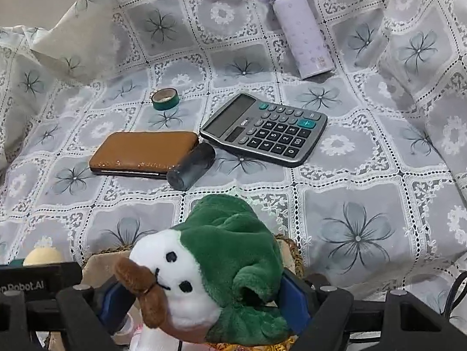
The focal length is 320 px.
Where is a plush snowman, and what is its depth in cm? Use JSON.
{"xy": [203, 279], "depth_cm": 11.7}
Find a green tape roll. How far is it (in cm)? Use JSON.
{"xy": [165, 98], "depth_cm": 54.8}
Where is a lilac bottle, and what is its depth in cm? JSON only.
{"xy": [292, 10], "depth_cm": 46.2}
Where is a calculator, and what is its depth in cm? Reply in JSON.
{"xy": [282, 135], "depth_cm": 39.7}
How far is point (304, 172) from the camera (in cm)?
34.7
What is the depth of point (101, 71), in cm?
65.2
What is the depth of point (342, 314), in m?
0.075
